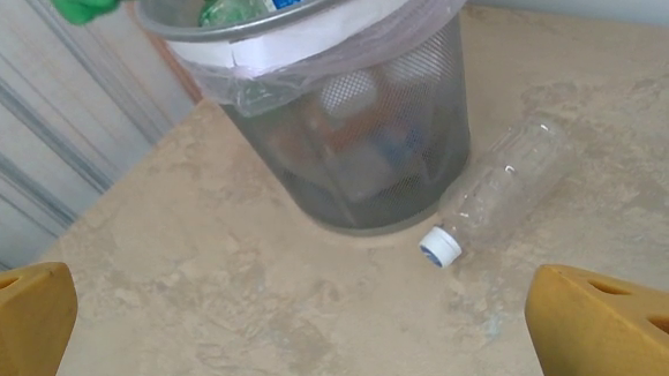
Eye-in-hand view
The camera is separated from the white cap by 38.3 cm.
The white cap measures 2.9 cm across.
